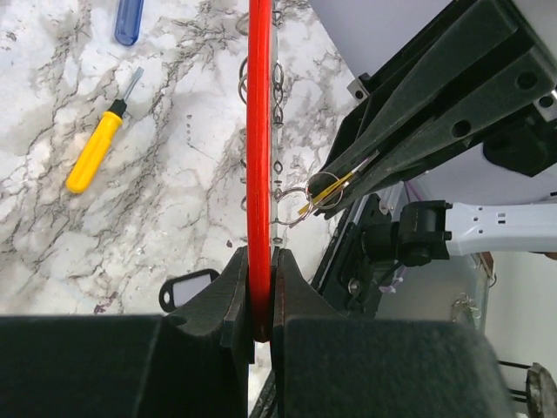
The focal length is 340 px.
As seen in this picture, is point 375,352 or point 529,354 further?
point 529,354

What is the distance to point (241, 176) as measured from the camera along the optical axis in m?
0.432

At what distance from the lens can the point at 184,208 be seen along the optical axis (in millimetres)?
370

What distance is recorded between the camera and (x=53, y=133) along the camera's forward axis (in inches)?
11.65

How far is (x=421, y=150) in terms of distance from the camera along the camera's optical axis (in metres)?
0.173

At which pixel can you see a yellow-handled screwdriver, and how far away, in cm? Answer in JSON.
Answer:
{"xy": [96, 152], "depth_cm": 30.2}

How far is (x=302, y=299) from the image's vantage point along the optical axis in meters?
0.088

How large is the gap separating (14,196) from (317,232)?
0.365 metres

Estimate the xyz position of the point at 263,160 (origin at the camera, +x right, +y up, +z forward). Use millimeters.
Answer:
(-5, 14, 94)

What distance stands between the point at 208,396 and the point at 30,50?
0.359m

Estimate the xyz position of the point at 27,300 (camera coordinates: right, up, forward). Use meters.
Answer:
(-0.199, -0.069, 0.264)

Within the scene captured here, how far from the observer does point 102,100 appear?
32.9 centimetres

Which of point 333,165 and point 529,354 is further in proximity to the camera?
point 529,354

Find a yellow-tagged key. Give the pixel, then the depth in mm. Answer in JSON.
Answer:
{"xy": [322, 190], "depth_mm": 174}

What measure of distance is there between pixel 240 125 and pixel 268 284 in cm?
37.1

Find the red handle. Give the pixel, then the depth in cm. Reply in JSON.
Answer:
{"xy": [259, 131], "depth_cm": 9.3}

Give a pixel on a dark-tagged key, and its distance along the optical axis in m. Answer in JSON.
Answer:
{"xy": [187, 287], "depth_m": 0.357}

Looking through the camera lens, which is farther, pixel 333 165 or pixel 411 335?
pixel 333 165

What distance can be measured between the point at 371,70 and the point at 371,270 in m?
0.394

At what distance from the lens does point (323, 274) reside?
509mm

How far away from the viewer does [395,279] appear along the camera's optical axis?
0.633 meters
